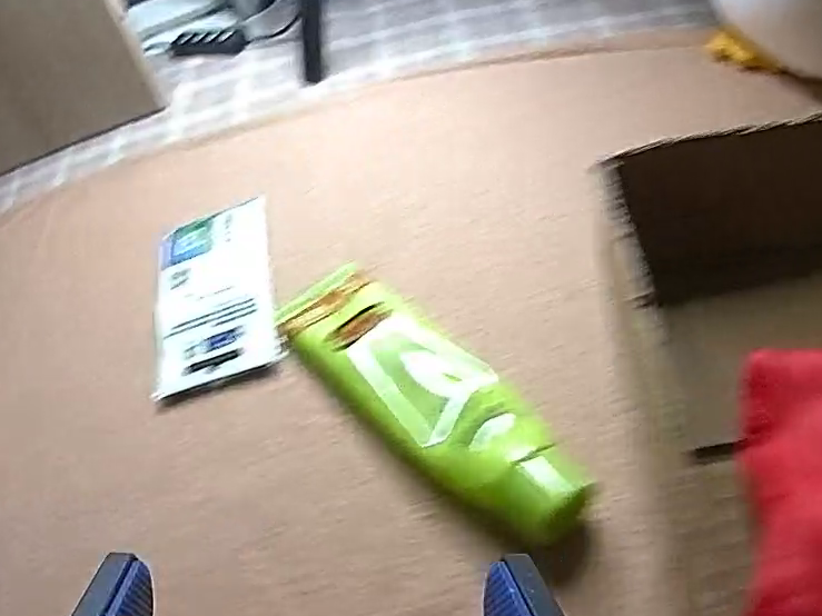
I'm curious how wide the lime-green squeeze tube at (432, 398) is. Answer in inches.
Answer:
1.8
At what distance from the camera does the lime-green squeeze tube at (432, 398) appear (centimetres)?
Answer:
24.5
